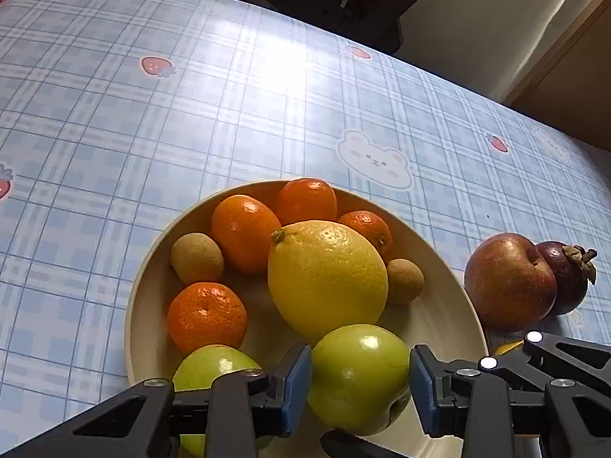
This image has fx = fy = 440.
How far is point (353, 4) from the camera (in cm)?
93.7
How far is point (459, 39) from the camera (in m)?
1.188
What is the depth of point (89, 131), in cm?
23.1
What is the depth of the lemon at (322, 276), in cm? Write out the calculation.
Actual size ≈ 5.5 cm
Opposite edges: (270, 294), (381, 258)
Size in the image = √((381 - 270)² + (294 - 258)²) = 117 px
Distance = focal length × actual size / size in the image = 440 × 5.5 / 117 = 20.7 cm
